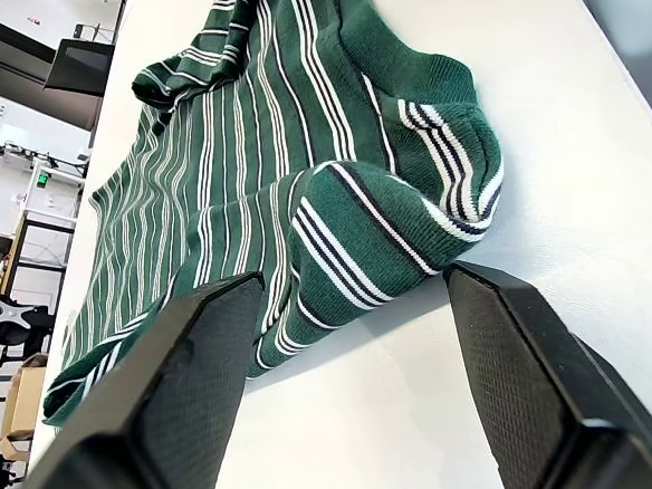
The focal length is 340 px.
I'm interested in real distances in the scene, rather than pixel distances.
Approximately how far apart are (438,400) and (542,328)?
4.7cm

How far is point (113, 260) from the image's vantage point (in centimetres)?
34.7

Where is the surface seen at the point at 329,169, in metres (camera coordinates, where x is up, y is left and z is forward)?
(0.022, -0.001, 0.099)

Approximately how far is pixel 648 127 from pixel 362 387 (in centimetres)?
10.7

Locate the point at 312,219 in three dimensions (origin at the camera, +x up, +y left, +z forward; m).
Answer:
(0.007, 0.004, 0.102)

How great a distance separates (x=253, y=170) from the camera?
0.620ft

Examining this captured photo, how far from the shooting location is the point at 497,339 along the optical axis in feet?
0.22

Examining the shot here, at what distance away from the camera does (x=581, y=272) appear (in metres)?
0.08

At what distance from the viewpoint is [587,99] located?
8.9 centimetres

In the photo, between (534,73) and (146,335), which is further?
(534,73)

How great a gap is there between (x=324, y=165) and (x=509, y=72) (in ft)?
0.21

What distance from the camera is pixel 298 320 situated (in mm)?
117

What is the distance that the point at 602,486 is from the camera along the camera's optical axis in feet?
0.15

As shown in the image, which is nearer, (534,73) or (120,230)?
(534,73)

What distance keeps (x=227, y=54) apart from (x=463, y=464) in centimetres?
26.6

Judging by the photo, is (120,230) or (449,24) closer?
(449,24)

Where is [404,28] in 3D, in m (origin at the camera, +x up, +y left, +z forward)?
(0.085, -0.031, 0.138)

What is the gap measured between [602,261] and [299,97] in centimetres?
14.2

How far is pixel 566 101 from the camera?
92mm

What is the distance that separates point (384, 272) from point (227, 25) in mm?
251

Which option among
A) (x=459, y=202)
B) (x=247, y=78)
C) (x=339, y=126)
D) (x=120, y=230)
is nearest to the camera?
(x=459, y=202)

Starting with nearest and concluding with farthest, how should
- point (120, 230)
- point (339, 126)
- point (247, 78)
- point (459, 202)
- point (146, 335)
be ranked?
1. point (146, 335)
2. point (459, 202)
3. point (339, 126)
4. point (247, 78)
5. point (120, 230)

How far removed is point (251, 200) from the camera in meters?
0.18
